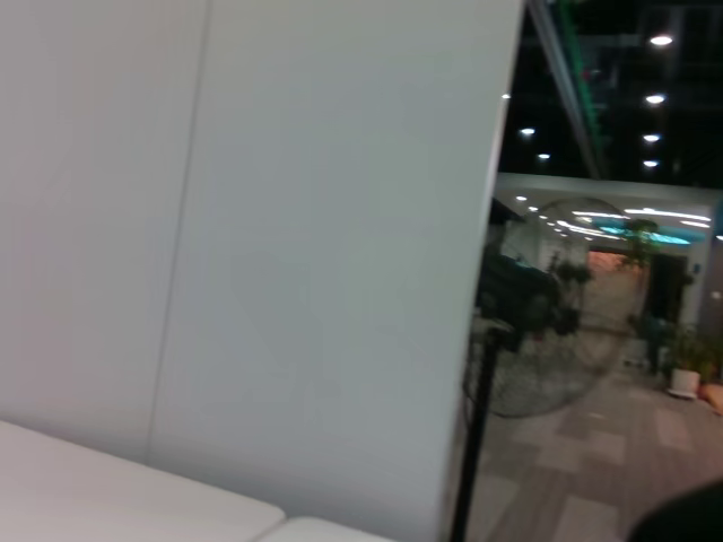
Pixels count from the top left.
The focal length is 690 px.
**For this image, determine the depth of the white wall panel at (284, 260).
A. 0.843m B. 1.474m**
A

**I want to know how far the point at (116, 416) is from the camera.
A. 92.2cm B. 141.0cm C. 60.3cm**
A

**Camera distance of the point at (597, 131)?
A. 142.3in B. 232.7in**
B

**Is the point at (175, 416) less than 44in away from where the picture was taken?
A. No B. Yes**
B

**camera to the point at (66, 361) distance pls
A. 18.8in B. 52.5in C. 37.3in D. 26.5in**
C

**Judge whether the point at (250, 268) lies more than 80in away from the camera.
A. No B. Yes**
A

